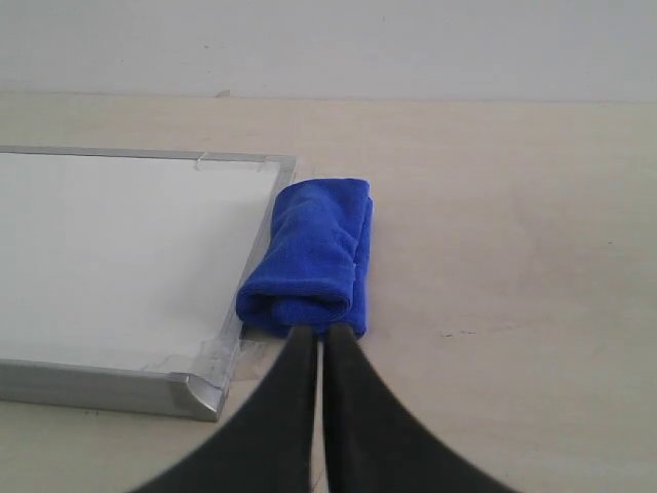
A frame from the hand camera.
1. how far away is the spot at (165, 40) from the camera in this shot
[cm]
62.1 centimeters
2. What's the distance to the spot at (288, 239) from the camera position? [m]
0.358 meters
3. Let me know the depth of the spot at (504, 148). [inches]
21.0 inches
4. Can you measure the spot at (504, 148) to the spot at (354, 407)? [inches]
19.6 inches
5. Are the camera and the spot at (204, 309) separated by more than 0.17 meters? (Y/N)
Y
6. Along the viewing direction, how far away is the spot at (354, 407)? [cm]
8.4 centimeters
